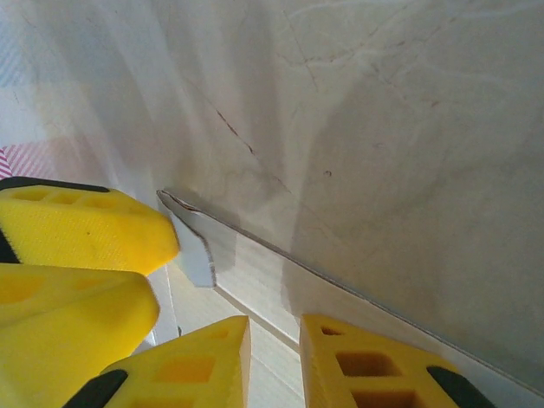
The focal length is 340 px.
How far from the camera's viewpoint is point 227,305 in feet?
0.41

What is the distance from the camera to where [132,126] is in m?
0.14

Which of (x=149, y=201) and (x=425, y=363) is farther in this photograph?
(x=149, y=201)

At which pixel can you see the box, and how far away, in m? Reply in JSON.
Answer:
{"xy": [255, 273], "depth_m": 0.103}

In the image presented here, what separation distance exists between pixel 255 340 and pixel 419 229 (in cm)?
7.7

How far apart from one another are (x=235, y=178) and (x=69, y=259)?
0.239 ft

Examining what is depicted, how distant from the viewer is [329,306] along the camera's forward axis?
8.5 centimetres

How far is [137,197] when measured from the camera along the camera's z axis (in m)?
0.16

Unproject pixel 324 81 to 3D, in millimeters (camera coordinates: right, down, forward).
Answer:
(10, -24, 66)

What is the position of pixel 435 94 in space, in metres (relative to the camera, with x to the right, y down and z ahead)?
(0.025, -0.017, 0.053)

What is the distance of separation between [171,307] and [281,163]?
12.2 centimetres

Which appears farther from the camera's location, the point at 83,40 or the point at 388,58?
the point at 83,40

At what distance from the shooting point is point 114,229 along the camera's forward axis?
0.12m

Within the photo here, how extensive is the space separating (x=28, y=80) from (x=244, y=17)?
0.793ft

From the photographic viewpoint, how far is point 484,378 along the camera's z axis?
0.200 ft

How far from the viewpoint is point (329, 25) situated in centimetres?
6.2

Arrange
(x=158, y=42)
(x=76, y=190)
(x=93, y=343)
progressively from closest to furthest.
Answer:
(x=93, y=343) → (x=158, y=42) → (x=76, y=190)

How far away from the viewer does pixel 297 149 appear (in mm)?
77
